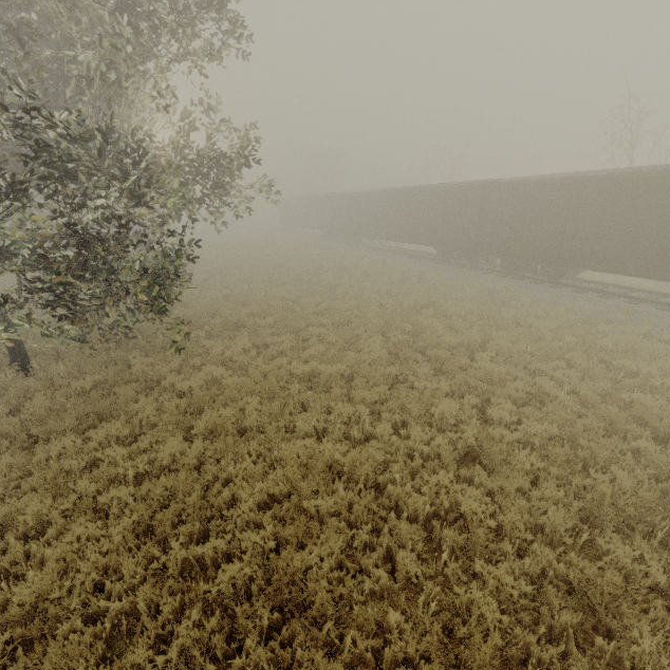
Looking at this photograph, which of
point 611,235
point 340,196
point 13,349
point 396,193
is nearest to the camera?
point 13,349

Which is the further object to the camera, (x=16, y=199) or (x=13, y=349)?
(x=13, y=349)

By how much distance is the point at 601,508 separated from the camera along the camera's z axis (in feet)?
16.8

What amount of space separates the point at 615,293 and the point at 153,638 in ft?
59.2

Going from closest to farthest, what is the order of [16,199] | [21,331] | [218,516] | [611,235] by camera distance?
[218,516]
[16,199]
[21,331]
[611,235]

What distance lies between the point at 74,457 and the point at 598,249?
59.5ft

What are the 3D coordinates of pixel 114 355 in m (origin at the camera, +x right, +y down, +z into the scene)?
(-6.79, 0.63, 10.43)

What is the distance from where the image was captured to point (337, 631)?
3846mm

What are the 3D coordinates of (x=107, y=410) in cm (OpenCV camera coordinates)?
(-515, 170, 766)

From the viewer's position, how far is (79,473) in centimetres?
613

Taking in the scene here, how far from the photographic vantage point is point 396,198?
24.9m

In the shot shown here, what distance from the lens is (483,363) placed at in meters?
9.11

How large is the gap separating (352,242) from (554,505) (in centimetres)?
3113

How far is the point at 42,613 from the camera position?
13.3 feet

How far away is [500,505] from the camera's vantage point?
539 cm

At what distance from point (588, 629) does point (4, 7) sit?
14230 millimetres

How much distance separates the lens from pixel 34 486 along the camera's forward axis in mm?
5965

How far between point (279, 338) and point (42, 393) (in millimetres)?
6362

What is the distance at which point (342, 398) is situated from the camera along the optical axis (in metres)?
7.93

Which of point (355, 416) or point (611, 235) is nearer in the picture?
point (355, 416)

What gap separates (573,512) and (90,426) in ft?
30.8

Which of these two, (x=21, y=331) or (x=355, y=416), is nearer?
(x=355, y=416)

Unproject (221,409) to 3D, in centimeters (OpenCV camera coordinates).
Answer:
(-250, 164, 745)
